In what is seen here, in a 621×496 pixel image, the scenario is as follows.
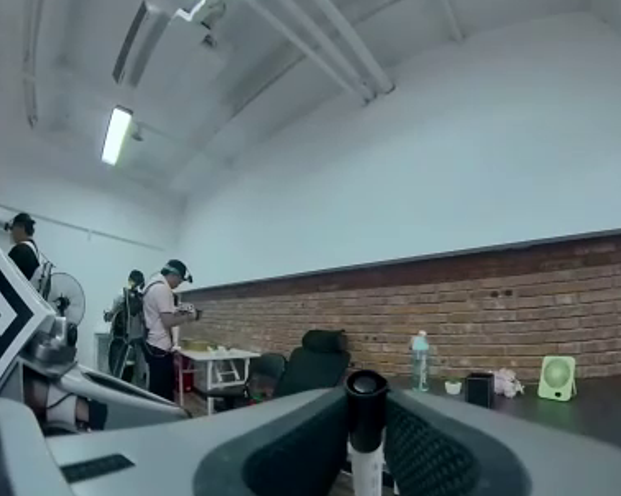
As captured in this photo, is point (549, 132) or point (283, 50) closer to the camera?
point (549, 132)

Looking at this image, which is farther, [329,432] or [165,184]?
[165,184]

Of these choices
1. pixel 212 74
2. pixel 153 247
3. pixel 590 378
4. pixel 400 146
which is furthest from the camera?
pixel 153 247

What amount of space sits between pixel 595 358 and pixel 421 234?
1108 mm

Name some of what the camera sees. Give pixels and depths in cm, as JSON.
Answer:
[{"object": "black cap", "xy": [367, 450], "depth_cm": 9.4}]

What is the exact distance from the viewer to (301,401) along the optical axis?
0.09 meters

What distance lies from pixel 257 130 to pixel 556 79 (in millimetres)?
2899

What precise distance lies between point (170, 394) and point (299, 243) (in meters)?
1.66

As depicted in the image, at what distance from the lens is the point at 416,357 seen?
0.97m

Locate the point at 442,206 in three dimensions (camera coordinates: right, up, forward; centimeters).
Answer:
(71.0, 24.5, 122.5)

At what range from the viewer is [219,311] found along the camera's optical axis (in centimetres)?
306.2

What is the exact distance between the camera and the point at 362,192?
1.67 metres

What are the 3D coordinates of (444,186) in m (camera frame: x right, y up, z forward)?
(0.734, 0.365, 1.247)

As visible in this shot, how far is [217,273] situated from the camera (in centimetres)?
298.9

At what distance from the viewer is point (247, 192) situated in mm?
2921

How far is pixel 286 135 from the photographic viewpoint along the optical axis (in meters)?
2.65

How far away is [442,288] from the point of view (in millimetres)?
1237

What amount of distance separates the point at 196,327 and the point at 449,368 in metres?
3.47
